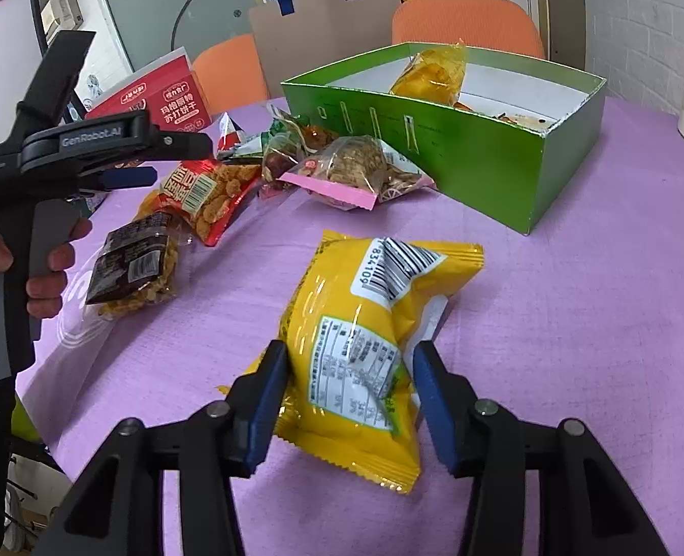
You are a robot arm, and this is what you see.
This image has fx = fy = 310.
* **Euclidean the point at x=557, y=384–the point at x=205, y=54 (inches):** 46.4
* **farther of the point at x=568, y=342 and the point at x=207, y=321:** point at x=207, y=321
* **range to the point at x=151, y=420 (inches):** 5.6
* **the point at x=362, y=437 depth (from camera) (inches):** 3.9
